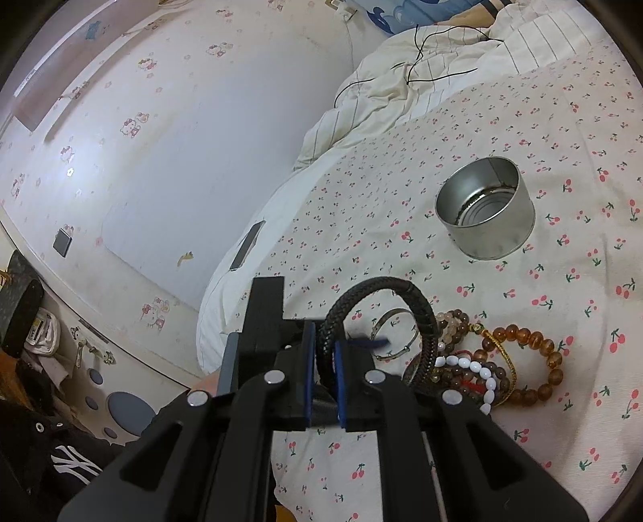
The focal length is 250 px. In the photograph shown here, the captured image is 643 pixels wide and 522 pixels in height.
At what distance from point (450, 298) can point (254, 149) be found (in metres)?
0.848

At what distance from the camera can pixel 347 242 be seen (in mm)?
449

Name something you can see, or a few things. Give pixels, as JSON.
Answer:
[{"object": "black braided bracelet", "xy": [418, 299]}]

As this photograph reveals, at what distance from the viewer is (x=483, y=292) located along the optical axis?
18.2cm

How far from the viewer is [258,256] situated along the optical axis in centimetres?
57.3

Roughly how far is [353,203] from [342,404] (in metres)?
0.493

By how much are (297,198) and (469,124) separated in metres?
0.446

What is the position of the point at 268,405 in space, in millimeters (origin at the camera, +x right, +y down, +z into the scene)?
(-16, 41, 65)

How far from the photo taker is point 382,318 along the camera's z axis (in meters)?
0.278

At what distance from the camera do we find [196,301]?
0.775 m

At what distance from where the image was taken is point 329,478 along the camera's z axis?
0.169 metres

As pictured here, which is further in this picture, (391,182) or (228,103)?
(228,103)

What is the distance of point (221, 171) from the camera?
0.778 metres

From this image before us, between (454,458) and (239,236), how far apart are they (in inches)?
33.48

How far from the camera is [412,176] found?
391mm

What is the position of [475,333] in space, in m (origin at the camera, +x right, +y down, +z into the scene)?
(0.127, 0.054, 0.173)

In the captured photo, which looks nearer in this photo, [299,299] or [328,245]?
[299,299]

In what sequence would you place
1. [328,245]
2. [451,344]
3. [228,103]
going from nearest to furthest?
[451,344], [328,245], [228,103]
